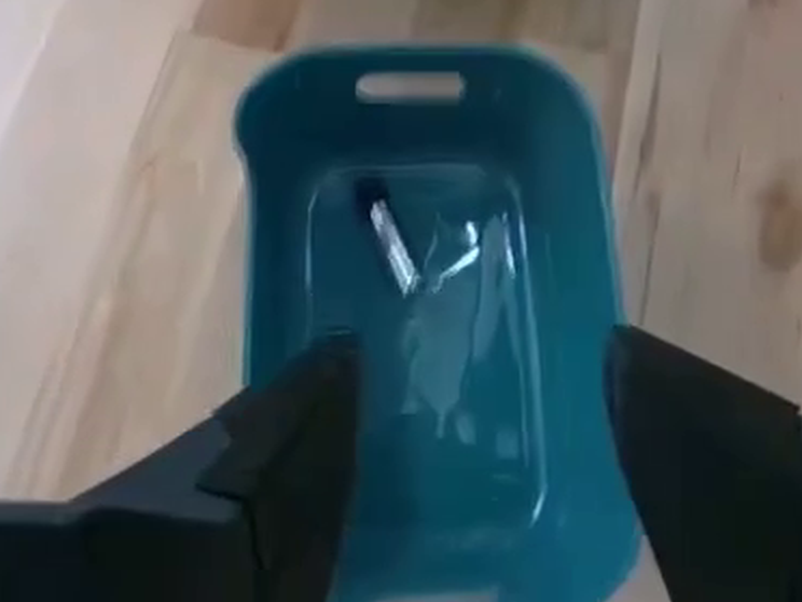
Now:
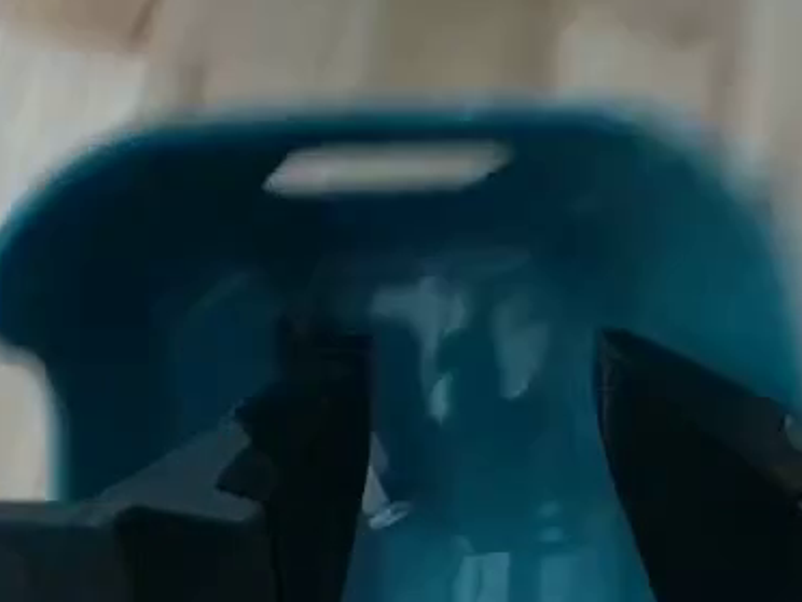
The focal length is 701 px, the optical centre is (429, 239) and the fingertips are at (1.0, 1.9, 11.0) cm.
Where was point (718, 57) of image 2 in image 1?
[616, 57]
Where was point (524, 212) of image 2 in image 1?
[487, 124]
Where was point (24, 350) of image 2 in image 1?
[246, 154]
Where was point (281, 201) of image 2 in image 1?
[362, 104]
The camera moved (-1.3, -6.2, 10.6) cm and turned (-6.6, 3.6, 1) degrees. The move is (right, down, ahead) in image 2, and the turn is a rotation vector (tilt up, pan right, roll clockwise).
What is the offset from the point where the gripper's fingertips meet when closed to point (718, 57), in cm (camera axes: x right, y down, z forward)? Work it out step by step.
Same point in image 1: (616, 57)
Lens distortion: small
Without the rotation = (616, 57) rotated by (6.6, -3.6, -1) degrees = (572, -32)
Disparity in x = 572 - 718 = -146 px
Pixels from centre = 572 - 429 = 143 px
Depth = (focal length × move right - pixels from centre × move ahead) / disparity = (701 × (-1.3) - 143 × 10.6) / (-146) = (-911.3 - 1515.8) / (-146) = -2427.1 / (-146) = 16.6 cm
Right of the camera = (x - centre x) × depth / focal length = (718 - 429) × 16.6 / 701 = 6.8 cm
Down from the camera = (y - centre y) × depth / focal length = (57 - 239) × 16.6 / 701 = -4.3 cm
From the fingertips = (right, down, depth) - fingertips = (6.8, -4.3, 16.6) - (1.0, 1.9, 11.0) = (5.8, -6.2, 5.6) cm
If I closed now, would that point be between the fingertips? no
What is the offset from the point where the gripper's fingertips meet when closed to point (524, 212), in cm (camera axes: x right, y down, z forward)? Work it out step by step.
Same point in image 1: (487, 124)
Lens distortion: small
Without the rotation = (487, 124) rotated by (6.6, -3.6, -1) degrees = (441, 39)
Disparity in y = 39 - 212 = -173 px
Pixels from centre = 39 - 239 = -200 px
Depth = (focal length × move down - pixels from centre × move ahead) / disparity = (701 × (-6.2) - (-200) × 10.6) / (-173) = (-4346.2 - (-2120)) / (-173) = -2226.2 / (-173) = 12.9 cm
Right of the camera = (x - centre x) × depth / focal length = (524 - 429) × 12.9 / 701 = 1.7 cm
Down from the camera = (y - centre y) × depth / focal length = (212 - 239) × 12.9 / 701 = -0.5 cm
From the fingertips = (right, down, depth) - fingertips = (1.7, -0.5, 12.9) - (1.0, 1.9, 11.0) = (0.7, -2.4, 1.9) cm
If I closed now, would that point be between the fingertips? no
